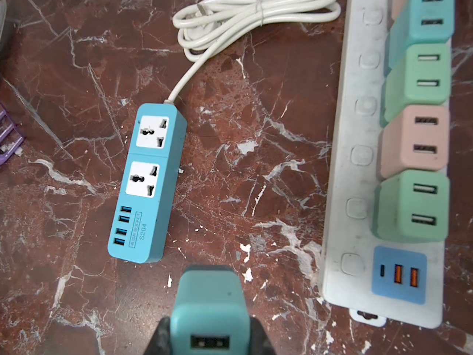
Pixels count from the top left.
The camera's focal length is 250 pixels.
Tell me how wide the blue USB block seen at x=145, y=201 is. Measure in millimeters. approximately 57 mm
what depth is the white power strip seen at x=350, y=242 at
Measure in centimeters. approximately 20.0 cm
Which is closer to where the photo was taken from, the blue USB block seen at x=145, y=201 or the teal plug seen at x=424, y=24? the teal plug
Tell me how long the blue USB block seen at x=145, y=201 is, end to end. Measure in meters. approximately 0.159 m
